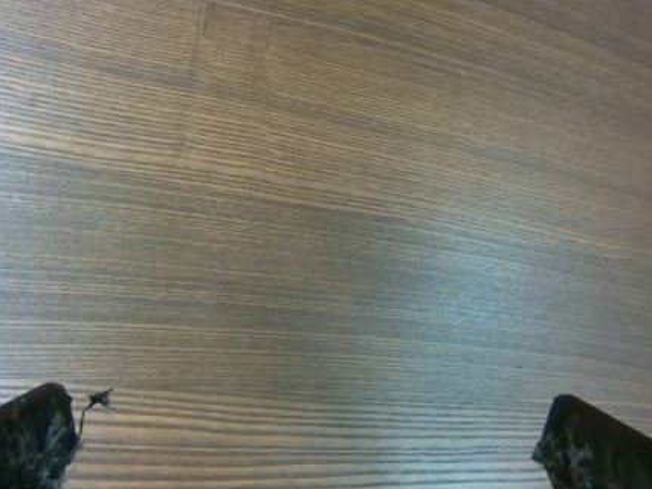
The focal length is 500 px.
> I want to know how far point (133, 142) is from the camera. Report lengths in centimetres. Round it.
27 centimetres
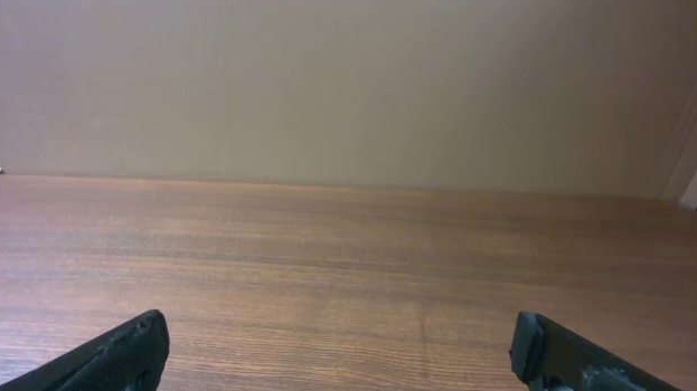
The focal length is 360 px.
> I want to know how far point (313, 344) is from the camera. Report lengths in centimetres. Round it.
32 centimetres
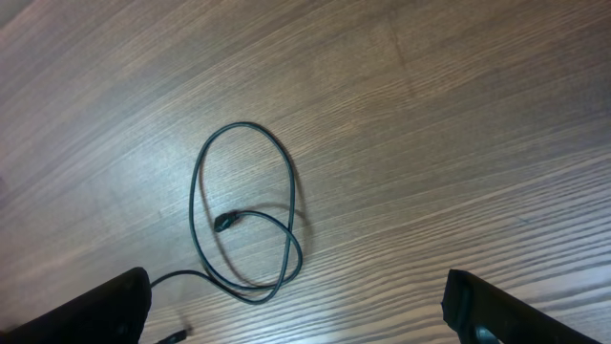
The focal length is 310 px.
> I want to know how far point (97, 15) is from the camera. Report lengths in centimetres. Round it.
44 centimetres
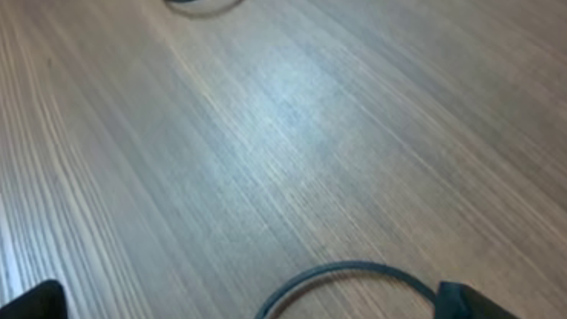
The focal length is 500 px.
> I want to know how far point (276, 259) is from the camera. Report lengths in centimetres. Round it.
37 centimetres
